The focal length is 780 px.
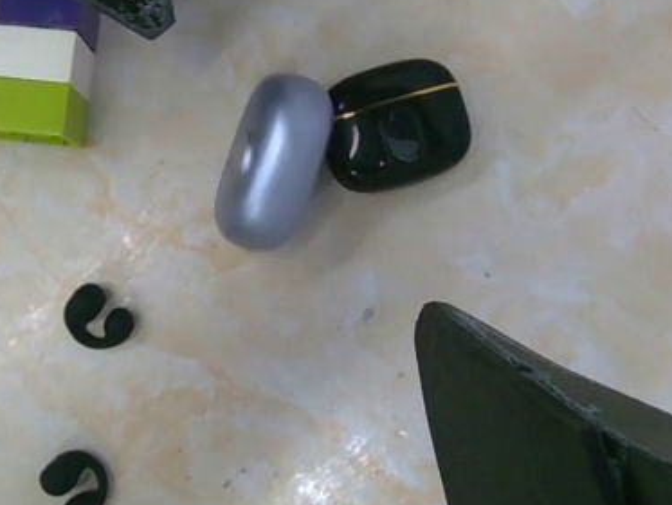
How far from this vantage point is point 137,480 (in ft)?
0.967

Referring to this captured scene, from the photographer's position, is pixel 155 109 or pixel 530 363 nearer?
pixel 530 363

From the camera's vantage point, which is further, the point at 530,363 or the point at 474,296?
the point at 474,296

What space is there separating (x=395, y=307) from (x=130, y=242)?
0.105m

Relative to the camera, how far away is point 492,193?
0.310 m

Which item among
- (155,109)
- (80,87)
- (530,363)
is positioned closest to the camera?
(530,363)

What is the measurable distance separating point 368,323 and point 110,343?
9.8 centimetres

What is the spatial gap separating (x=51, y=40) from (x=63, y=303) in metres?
0.101

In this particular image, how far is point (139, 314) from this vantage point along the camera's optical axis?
0.296 meters

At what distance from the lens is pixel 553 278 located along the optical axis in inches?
12.26

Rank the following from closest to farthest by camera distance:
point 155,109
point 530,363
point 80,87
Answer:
point 530,363 < point 80,87 < point 155,109

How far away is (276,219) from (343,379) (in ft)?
0.244

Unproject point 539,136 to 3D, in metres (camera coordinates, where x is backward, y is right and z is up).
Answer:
(-0.312, 0.076, 0.045)

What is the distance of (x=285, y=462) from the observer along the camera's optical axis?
0.300m

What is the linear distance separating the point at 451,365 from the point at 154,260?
0.186 meters

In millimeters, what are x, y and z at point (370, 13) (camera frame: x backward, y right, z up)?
(-307, 13, 94)

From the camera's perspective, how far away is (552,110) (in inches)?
12.32

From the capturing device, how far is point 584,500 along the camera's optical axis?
0.092 metres

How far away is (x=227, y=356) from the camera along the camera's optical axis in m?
0.299

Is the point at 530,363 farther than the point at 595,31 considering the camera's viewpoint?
No

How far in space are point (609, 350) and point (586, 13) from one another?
0.129 metres

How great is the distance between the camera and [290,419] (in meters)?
0.301

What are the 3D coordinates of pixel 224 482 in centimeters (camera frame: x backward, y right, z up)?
(-29.8, -4.3, -8.7)
